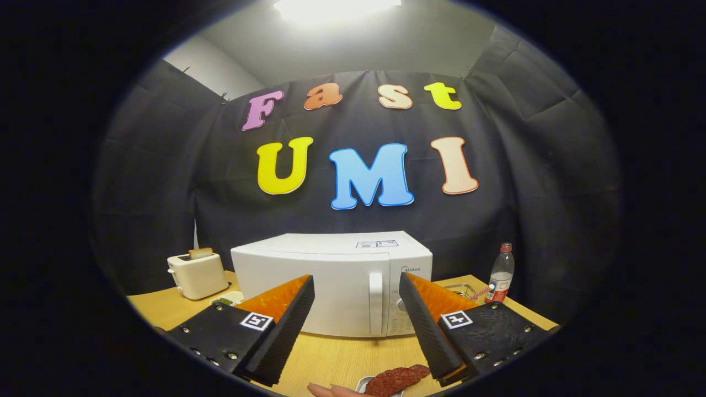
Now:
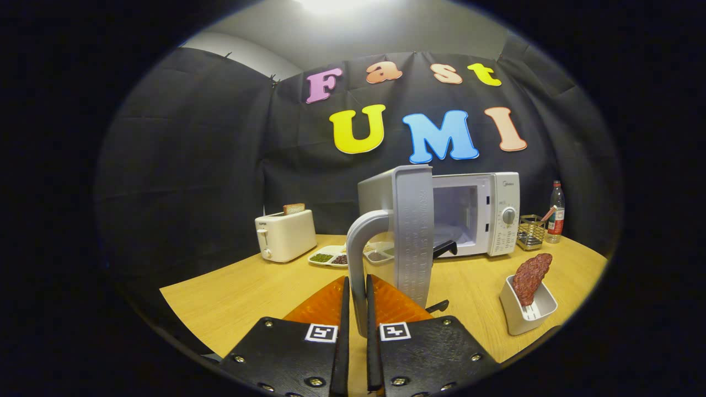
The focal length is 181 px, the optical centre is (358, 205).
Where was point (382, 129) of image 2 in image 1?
[305, 168]
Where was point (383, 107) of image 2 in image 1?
[310, 140]
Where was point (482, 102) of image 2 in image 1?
[430, 131]
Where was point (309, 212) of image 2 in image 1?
[216, 256]
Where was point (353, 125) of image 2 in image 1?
[277, 161]
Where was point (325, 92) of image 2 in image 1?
[260, 119]
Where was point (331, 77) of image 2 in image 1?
[270, 101]
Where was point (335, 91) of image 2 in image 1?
[270, 118]
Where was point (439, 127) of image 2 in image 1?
[369, 165]
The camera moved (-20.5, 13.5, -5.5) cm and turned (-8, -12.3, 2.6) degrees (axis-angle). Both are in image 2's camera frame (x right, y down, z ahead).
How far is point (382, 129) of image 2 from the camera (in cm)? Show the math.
In image 1: (305, 168)
Lens distortion: too large to triangulate
Depth by eye ≈ 82.4 cm
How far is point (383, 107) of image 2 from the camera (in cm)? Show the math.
In image 1: (310, 140)
Lens distortion: too large to triangulate
Depth by eye ≈ 82.1 cm
